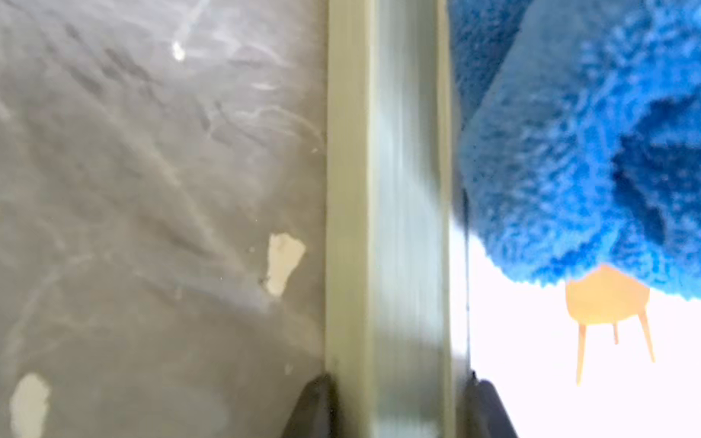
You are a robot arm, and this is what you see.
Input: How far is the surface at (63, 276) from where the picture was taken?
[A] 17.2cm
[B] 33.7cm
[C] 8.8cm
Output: [C]
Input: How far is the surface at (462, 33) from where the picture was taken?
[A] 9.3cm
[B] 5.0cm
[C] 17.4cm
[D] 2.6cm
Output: [A]
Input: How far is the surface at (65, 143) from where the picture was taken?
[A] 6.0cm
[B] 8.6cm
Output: [B]
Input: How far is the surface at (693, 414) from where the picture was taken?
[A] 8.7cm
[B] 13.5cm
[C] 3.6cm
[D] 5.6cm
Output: [B]
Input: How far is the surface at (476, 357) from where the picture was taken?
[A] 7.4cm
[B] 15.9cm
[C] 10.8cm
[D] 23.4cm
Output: [C]
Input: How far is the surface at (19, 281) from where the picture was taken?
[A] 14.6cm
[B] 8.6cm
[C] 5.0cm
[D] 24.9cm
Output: [B]
